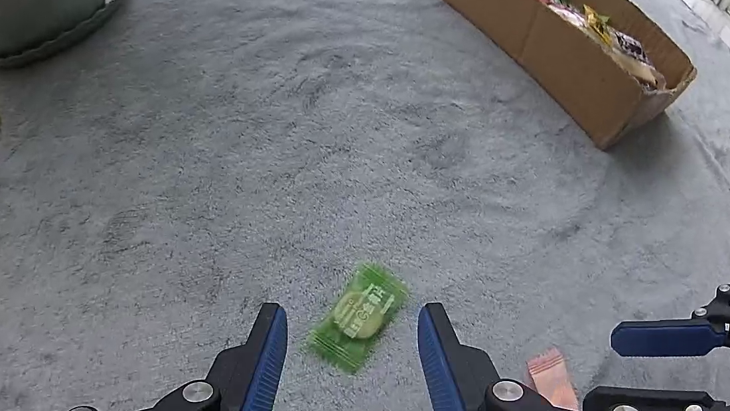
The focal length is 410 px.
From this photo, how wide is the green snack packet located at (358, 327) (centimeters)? 2.4
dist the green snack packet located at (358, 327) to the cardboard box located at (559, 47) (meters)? 0.240
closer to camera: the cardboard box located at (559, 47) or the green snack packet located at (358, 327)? green snack packet
